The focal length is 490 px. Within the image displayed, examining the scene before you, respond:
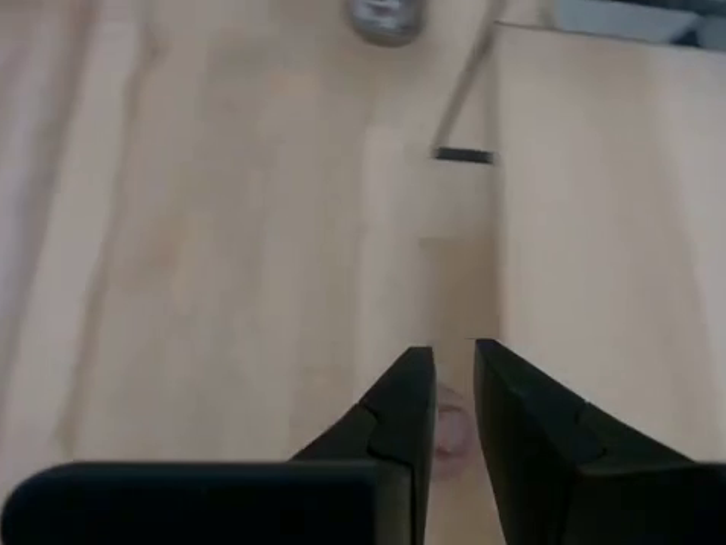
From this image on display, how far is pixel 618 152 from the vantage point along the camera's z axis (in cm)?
26.4

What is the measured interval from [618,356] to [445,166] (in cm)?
23.7

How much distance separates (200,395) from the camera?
1.173ft

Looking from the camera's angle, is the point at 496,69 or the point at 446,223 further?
the point at 446,223

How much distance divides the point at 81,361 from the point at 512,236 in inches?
11.98

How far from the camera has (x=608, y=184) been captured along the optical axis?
10.16 inches

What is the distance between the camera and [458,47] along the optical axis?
45.9cm

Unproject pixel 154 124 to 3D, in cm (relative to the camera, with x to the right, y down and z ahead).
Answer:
(-16.8, -12.0, 41.8)

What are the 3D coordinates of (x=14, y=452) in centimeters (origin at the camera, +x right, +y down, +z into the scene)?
(-22.7, 11.8, 34.1)

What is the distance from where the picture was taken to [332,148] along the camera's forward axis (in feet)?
1.379

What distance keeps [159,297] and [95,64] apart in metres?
0.212

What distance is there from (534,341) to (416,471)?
0.612ft

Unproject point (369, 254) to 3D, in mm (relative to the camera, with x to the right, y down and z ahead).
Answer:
(6, -14, 394)

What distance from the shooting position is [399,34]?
17.47 inches

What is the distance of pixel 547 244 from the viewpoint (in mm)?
246

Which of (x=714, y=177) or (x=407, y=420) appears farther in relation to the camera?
(x=714, y=177)

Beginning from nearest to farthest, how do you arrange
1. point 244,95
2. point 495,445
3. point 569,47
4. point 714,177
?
1. point 495,445
2. point 714,177
3. point 569,47
4. point 244,95

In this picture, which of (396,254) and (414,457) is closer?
(414,457)

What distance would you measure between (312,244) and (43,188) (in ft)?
0.681

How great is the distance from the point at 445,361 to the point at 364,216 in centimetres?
13.1

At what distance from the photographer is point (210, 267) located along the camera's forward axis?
385 mm

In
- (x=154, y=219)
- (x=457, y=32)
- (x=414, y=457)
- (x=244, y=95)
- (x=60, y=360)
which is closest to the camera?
(x=414, y=457)

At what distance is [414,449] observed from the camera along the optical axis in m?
0.062
